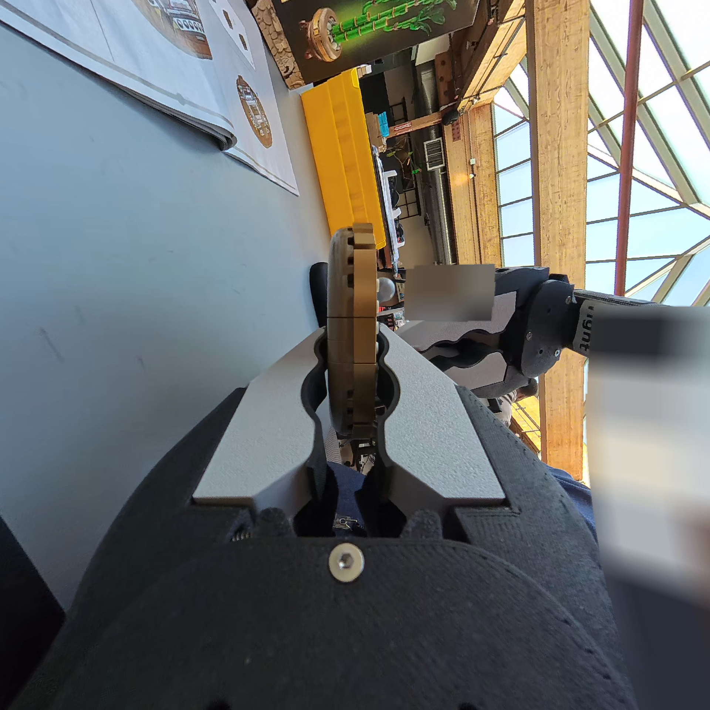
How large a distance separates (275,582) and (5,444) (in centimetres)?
8.0

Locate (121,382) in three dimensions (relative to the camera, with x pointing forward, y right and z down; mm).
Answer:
(107, -84, 10)

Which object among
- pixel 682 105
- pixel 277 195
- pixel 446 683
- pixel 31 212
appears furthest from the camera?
pixel 682 105

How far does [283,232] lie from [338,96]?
37.6cm

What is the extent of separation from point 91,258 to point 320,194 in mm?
528

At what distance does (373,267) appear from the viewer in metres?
0.101

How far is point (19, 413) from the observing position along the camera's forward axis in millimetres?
78

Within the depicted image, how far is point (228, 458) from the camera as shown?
72mm

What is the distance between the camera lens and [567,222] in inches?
156.82

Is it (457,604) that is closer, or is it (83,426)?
(457,604)

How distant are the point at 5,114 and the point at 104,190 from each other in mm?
29

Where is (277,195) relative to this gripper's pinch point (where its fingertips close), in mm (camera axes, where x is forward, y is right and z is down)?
(159, -80, -152)

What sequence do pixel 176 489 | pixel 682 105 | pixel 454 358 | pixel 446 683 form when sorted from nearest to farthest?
pixel 446 683 < pixel 176 489 < pixel 454 358 < pixel 682 105

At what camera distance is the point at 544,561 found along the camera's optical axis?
0.054 meters

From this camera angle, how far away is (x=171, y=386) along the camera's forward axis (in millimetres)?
129

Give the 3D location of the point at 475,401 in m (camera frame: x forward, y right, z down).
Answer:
(0.089, 0.036, 0.014)

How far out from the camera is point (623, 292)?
4.378 m

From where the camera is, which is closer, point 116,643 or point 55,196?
point 116,643

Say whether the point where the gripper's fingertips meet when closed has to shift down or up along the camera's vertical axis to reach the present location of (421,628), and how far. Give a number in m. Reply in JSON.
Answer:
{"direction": "down", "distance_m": 0.054}

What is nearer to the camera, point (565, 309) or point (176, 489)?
point (176, 489)

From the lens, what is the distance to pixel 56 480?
83 millimetres

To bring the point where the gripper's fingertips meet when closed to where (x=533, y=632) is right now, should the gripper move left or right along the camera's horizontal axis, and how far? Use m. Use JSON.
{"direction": "right", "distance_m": 0.026}

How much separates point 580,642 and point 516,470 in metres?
0.031

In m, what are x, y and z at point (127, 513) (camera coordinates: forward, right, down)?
(0.061, -0.047, 0.033)

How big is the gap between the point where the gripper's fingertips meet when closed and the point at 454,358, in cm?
8.7

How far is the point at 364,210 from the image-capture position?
21.95 inches

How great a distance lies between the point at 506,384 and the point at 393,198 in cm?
205.8
